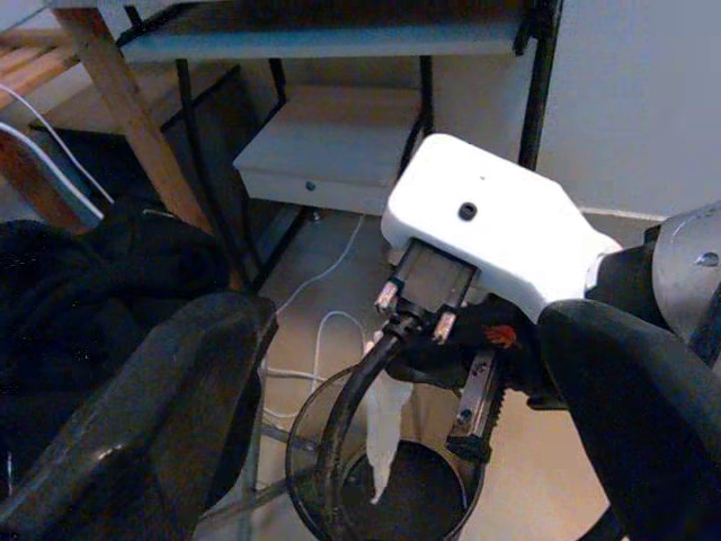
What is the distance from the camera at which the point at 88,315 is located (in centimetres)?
38.1

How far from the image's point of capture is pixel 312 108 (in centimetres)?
88.2

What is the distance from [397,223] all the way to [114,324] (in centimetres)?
34.3

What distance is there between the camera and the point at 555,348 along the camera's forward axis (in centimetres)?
9.7

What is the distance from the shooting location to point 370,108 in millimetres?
856

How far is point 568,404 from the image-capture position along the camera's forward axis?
9.3 centimetres

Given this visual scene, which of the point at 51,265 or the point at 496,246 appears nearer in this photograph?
the point at 496,246

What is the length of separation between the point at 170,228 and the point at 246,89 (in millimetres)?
558

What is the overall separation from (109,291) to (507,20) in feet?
1.445

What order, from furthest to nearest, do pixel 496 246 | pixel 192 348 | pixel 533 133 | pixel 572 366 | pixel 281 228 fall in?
pixel 281 228 > pixel 533 133 > pixel 496 246 > pixel 572 366 > pixel 192 348

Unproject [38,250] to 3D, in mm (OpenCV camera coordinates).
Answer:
(-286, -17, 395)

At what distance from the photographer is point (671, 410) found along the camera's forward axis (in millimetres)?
63

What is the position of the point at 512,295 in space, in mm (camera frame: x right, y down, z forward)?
(45, 8, 137)

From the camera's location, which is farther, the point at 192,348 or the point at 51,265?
the point at 51,265

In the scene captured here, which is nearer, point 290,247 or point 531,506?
point 531,506

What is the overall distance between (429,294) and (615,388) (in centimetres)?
5.8

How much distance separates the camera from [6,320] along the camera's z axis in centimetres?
34.7

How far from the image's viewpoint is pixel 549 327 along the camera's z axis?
100 millimetres

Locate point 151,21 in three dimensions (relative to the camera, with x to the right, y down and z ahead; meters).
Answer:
(-0.267, -0.314, 0.565)

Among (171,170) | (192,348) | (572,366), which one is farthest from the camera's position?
(171,170)

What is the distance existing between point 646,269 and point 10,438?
430mm

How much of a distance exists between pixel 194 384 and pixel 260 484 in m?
0.831

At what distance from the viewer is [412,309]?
0.127 metres
